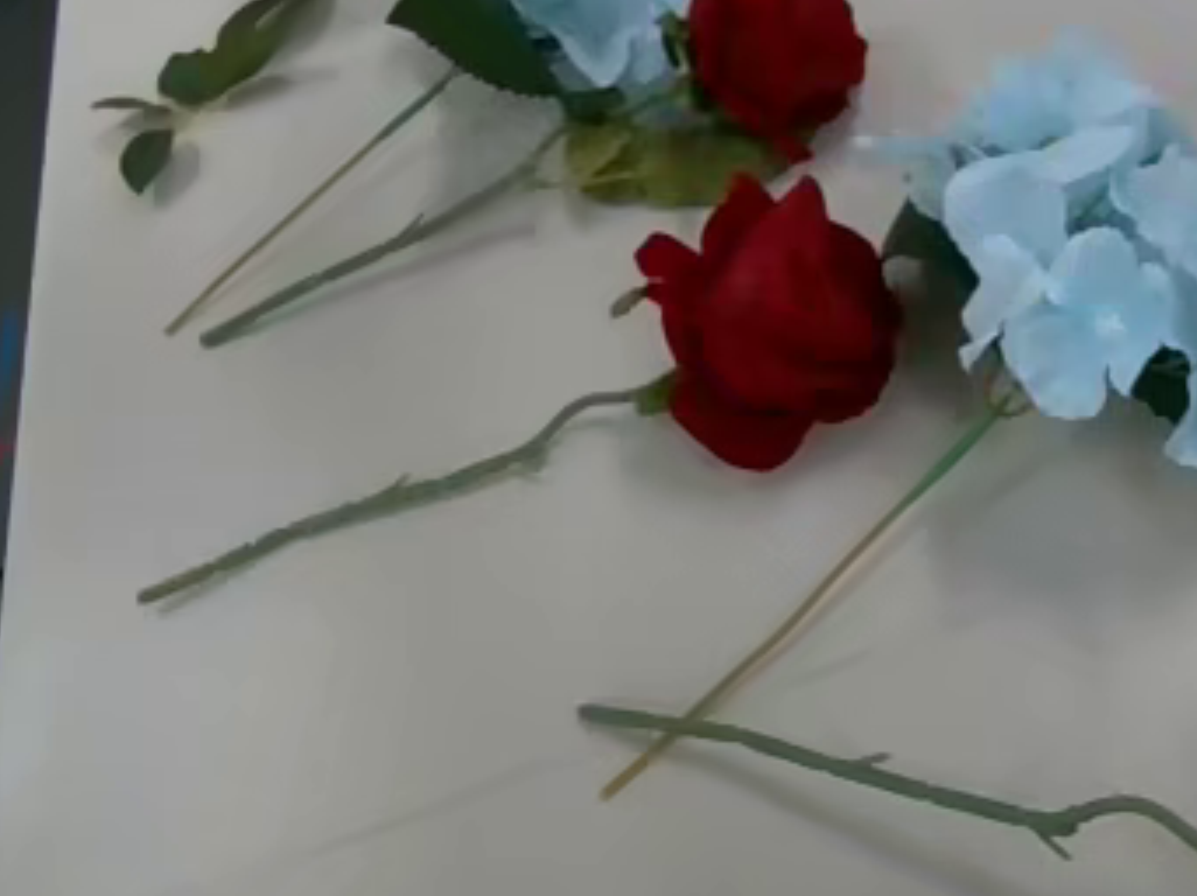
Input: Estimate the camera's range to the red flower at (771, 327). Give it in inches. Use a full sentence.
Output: From the lens, the red flower at (771, 327) is about 17.6 inches away.
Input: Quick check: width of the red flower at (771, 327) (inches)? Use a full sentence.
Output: To fit around the red flower at (771, 327), the fingers should spread 3.1 inches.
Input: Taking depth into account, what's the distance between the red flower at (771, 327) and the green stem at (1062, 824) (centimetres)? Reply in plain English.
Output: Straight-line distance, the red flower at (771, 327) to the green stem at (1062, 824): 18.3 centimetres.
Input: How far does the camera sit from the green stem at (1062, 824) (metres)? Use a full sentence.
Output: In this image, the depth of the green stem at (1062, 824) is roughly 0.393 metres.
